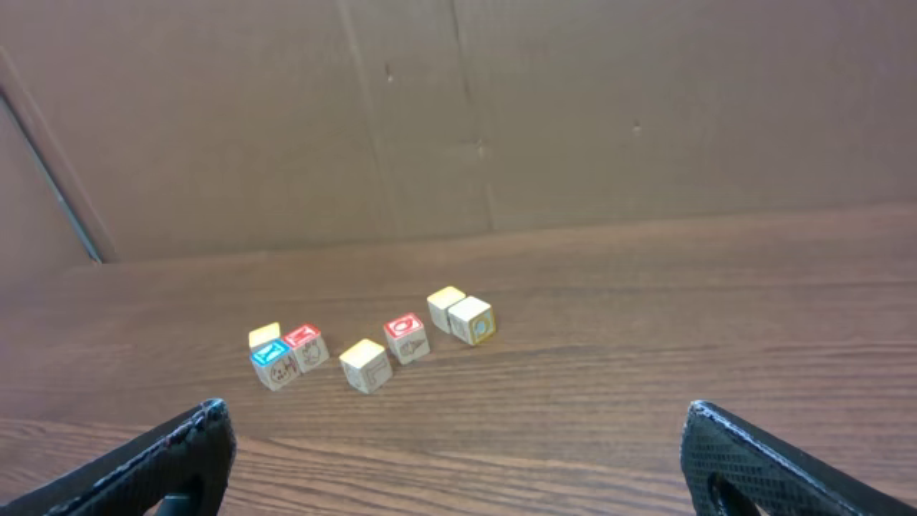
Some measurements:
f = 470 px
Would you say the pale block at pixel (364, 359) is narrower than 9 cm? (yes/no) yes
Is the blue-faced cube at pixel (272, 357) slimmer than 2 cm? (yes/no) no
